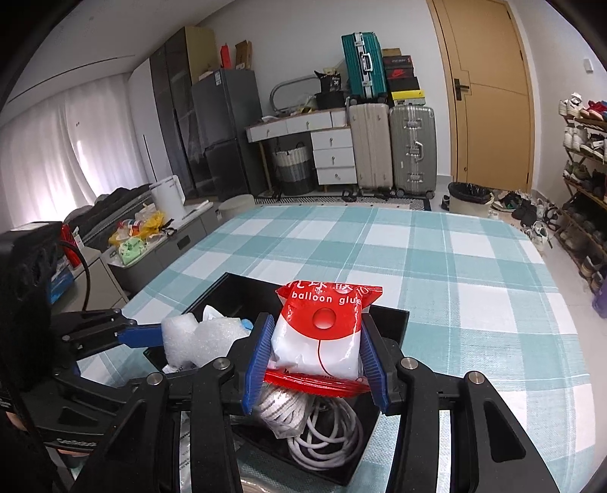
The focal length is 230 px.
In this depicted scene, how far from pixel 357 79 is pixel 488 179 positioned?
1542 millimetres

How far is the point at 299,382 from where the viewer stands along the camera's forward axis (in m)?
0.100

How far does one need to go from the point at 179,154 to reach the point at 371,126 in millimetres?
2323

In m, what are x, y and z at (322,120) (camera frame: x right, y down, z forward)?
(0.063, -1.145, 1.619)

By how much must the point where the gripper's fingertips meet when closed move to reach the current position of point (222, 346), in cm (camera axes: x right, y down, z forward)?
(-5.8, 1.6, 0.1)

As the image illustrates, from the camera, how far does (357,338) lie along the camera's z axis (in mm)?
103

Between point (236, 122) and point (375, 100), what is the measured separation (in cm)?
130.5

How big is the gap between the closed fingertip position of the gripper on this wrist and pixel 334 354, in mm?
31

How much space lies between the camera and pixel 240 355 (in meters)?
0.084

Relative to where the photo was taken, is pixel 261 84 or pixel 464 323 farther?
pixel 261 84

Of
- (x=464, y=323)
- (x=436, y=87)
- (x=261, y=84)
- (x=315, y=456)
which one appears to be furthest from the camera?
(x=261, y=84)

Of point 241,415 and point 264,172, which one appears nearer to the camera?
point 241,415

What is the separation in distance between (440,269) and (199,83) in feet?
8.758

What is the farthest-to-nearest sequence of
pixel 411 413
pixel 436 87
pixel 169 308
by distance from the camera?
pixel 436 87, pixel 169 308, pixel 411 413

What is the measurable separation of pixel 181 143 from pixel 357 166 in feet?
7.035

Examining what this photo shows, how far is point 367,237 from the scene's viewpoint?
0.393 metres

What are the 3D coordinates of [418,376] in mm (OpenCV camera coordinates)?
(36, 39, 68)

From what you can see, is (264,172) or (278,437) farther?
(264,172)

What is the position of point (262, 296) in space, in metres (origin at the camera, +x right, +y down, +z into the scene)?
(-0.048, 0.031, 0.211)

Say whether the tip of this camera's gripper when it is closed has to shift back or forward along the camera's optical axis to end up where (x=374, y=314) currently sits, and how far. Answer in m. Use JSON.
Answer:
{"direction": "forward", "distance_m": 0.029}

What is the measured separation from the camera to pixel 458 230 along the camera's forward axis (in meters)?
0.367

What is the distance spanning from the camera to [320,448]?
0.097m

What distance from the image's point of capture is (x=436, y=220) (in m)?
0.410

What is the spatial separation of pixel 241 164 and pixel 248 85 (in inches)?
36.14

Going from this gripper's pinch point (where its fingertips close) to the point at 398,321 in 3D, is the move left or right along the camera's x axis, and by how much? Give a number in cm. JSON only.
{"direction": "right", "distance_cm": 5.6}

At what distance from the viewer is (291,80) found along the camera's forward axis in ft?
5.777

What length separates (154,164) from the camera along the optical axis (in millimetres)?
2562
